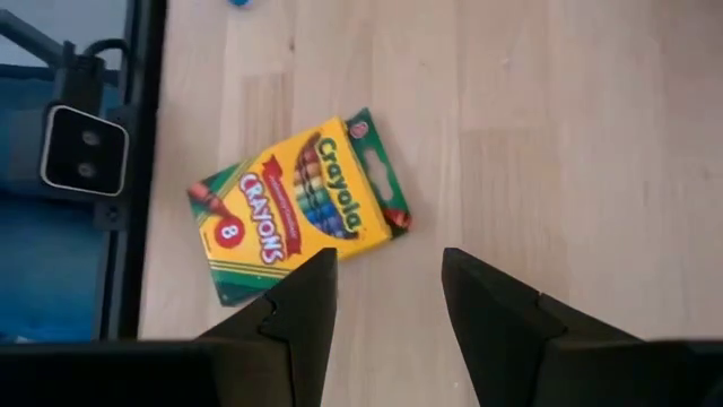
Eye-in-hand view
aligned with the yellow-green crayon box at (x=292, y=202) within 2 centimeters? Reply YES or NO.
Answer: NO
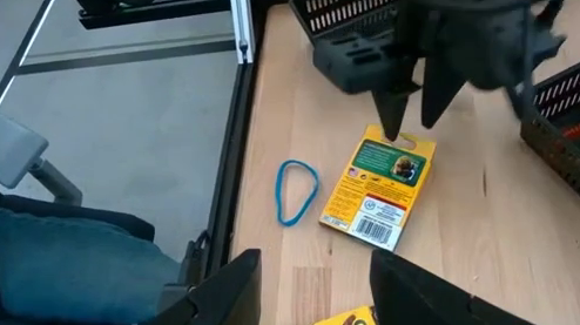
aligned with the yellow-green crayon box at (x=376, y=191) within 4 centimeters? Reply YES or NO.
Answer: NO
